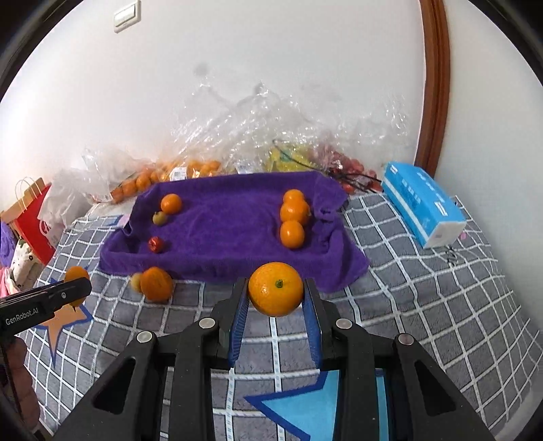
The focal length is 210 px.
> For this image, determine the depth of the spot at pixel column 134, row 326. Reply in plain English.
19.0 cm or so.
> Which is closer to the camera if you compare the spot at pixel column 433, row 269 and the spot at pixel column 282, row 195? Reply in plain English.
The spot at pixel column 433, row 269 is in front.
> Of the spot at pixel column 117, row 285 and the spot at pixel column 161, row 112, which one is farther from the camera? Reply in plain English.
I think the spot at pixel column 161, row 112.
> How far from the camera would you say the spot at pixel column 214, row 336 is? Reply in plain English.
That's 7.2 cm.
